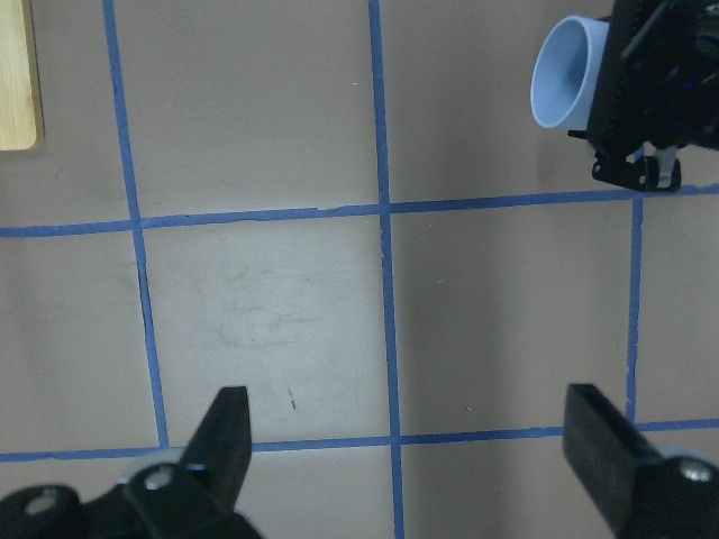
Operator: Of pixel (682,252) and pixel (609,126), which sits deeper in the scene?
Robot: pixel (682,252)
